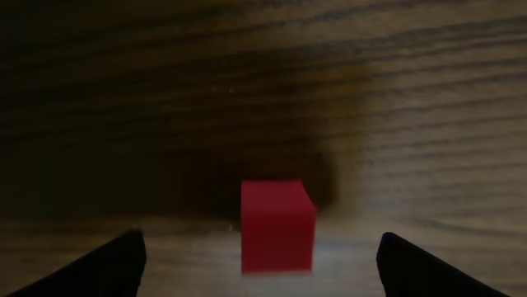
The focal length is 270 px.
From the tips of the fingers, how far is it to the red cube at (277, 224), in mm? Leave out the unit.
13
